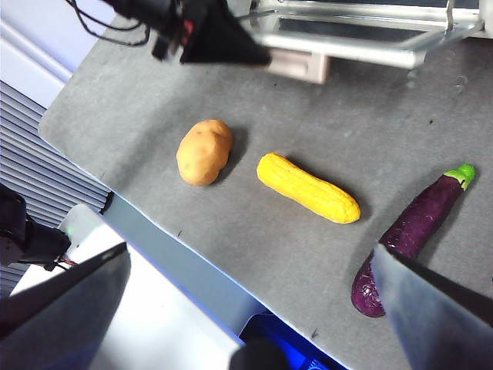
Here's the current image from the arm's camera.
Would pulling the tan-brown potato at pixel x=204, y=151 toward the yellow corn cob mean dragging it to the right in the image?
yes

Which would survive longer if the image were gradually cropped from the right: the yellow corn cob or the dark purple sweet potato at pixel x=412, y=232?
the yellow corn cob

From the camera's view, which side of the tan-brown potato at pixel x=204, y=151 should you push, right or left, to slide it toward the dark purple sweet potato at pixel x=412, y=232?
left

